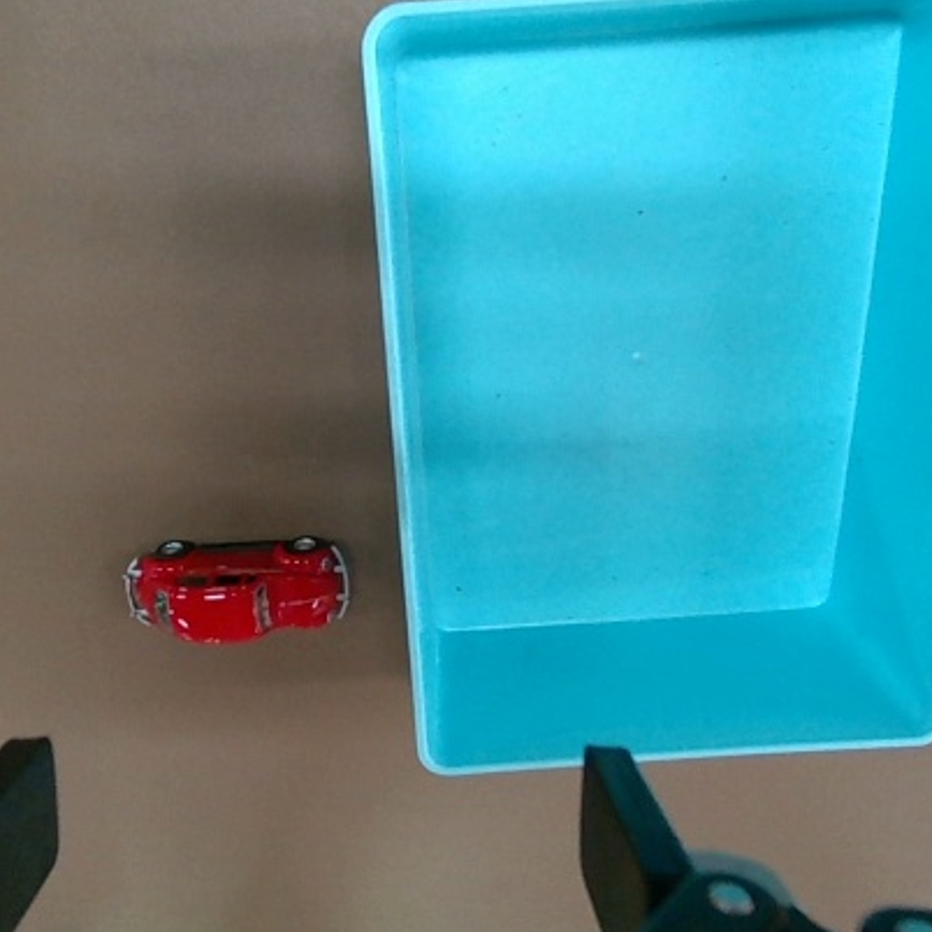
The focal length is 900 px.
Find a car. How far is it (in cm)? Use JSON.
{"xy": [219, 590], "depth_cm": 45.0}
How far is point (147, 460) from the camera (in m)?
0.46
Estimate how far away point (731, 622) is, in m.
0.49
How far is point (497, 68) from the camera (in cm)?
39.1
